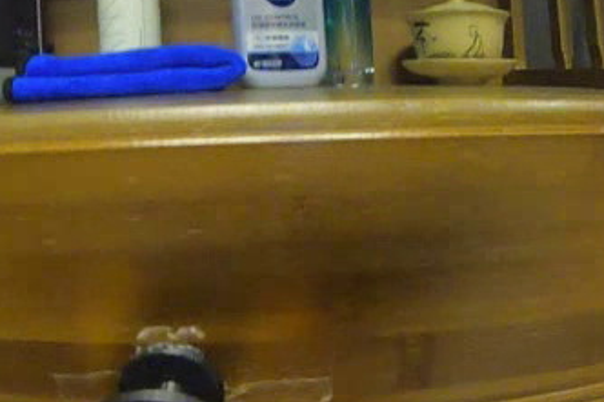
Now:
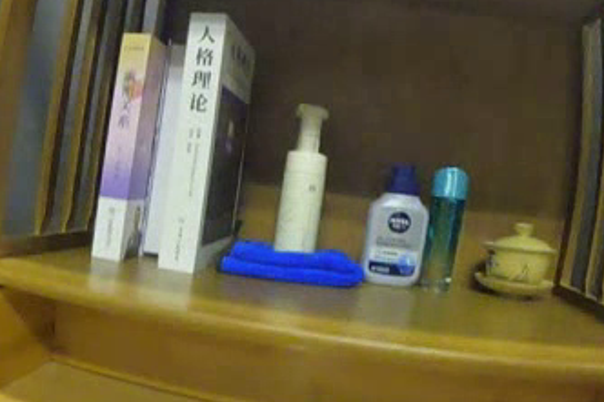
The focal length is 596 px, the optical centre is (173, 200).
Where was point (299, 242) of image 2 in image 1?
[134, 41]
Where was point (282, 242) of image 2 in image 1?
[110, 46]
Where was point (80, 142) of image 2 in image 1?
out of view
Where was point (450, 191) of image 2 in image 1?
out of view
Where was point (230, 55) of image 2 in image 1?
out of view
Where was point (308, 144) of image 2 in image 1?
out of view
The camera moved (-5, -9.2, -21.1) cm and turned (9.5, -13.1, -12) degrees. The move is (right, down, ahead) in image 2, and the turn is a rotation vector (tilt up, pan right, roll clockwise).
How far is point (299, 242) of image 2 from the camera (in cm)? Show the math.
In image 1: (134, 41)
Lens distortion: too large to triangulate
Estimated depth ~ 60.2 cm
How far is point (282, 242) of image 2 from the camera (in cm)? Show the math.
In image 1: (110, 46)
Lens distortion: too large to triangulate
Estimated depth ~ 60.9 cm
